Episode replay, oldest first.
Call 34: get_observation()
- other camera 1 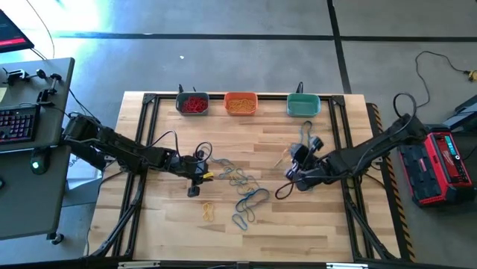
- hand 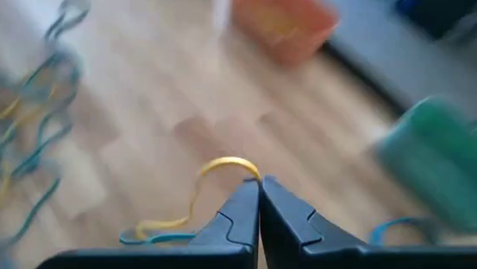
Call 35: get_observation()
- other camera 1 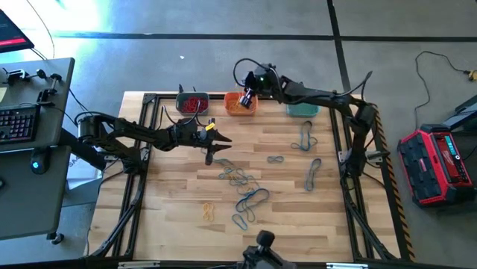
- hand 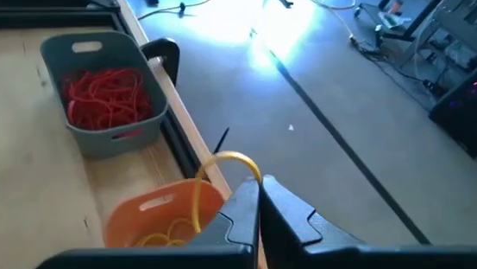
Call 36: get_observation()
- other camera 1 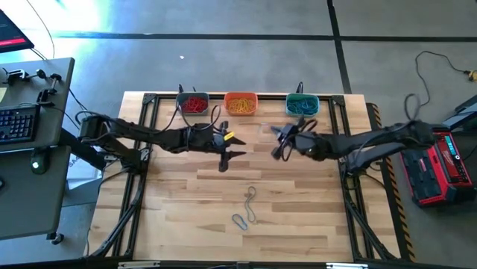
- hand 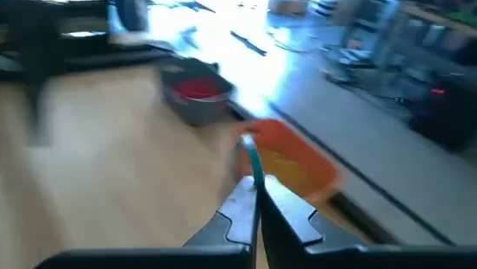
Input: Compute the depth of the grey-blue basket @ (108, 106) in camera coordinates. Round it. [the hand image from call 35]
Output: That's 12 in.
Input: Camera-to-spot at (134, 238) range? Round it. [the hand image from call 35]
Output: 10 in or so.
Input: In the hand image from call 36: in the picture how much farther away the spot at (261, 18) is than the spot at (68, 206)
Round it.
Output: 156 in farther.
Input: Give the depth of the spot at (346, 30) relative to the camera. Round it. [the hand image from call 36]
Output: The camera is 149 in from the spot at (346, 30).
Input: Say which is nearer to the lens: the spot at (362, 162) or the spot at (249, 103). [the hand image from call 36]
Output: Should be the spot at (249, 103).
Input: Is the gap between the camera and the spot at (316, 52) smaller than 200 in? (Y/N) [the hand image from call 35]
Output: Y.
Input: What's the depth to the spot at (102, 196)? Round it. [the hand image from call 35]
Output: The depth is 11 in.
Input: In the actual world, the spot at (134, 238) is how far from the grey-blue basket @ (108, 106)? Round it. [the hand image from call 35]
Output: I'd say 6 in.
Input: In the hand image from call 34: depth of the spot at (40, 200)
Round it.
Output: 9 in from the camera.
